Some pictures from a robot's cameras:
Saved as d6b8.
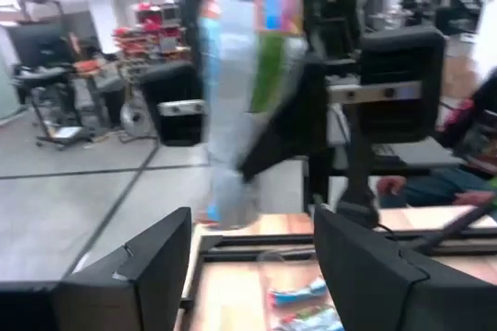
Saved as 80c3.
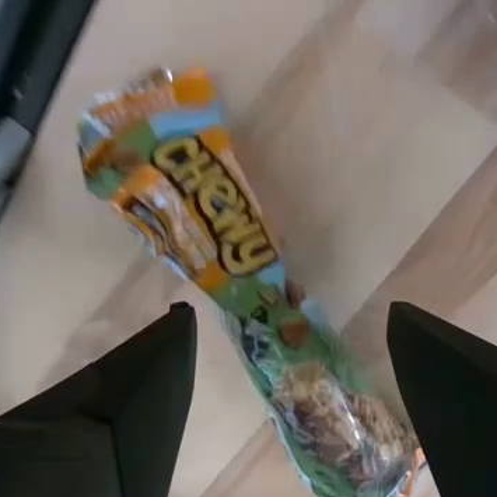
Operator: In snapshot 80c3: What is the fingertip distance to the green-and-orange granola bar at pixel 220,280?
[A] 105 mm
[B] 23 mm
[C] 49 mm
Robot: B
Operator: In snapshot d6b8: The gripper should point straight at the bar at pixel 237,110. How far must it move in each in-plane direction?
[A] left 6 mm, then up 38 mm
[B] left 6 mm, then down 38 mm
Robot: A
